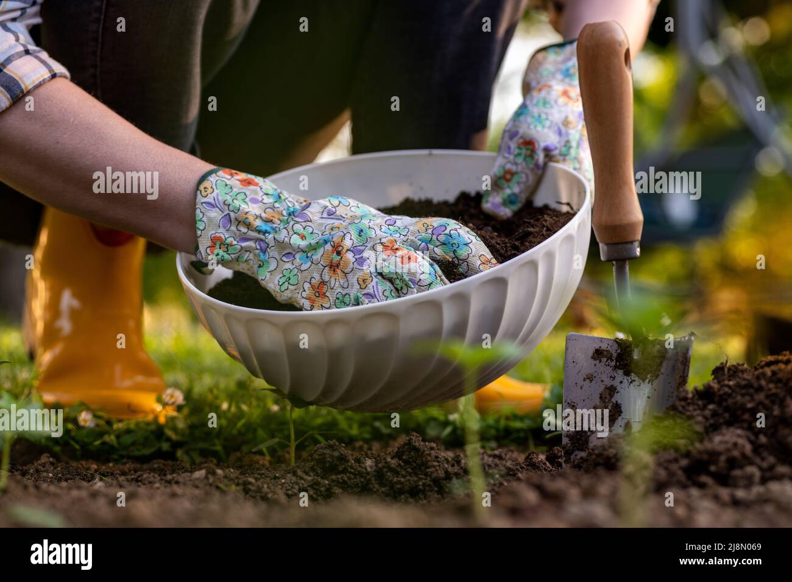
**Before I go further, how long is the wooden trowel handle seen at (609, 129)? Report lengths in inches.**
5.5 inches

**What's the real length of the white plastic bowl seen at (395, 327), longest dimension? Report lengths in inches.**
9.2 inches

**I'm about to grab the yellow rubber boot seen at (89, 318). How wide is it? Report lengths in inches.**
4.2 inches

